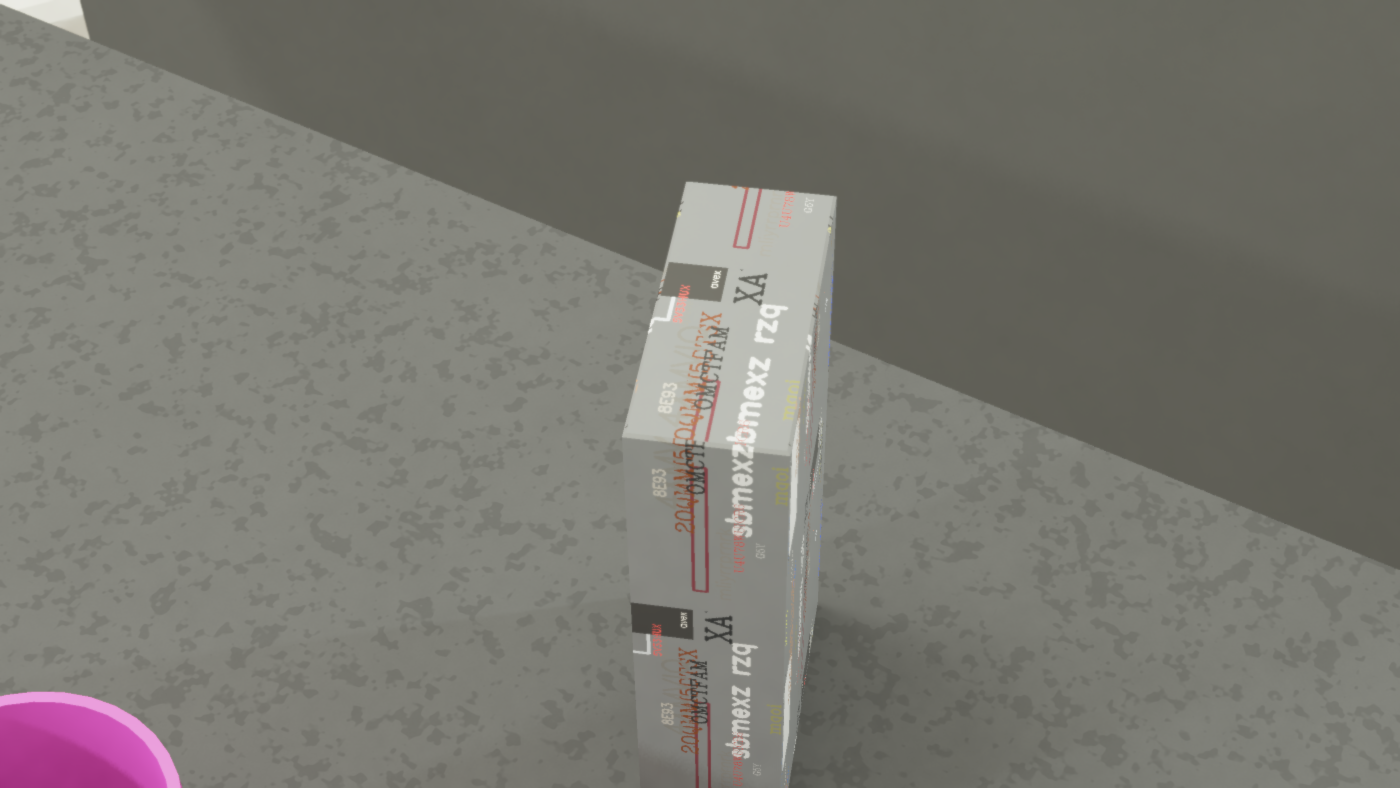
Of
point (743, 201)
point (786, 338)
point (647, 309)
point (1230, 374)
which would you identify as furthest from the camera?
point (1230, 374)

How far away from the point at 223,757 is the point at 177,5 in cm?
73.7

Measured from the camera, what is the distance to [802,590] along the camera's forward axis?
595 mm

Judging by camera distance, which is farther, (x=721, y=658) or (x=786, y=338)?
(x=721, y=658)

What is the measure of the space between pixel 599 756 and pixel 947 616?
117 mm

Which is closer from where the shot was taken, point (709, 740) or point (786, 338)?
point (786, 338)

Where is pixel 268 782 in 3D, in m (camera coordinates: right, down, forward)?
(-0.125, 0.112, 0.635)

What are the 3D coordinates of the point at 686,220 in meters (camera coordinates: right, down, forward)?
(-0.003, -0.044, 0.551)

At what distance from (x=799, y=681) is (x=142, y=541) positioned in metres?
0.220

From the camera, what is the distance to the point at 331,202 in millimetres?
810

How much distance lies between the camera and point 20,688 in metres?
0.659

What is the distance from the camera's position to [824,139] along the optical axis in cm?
106.8

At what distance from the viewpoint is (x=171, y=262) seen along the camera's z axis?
78.8 centimetres

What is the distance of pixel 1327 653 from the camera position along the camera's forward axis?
2.175 feet

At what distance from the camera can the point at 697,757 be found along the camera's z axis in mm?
590

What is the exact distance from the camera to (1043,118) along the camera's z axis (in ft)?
3.237

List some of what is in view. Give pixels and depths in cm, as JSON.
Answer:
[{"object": "box", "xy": [729, 486], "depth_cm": 50.8}]

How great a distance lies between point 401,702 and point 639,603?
138 millimetres
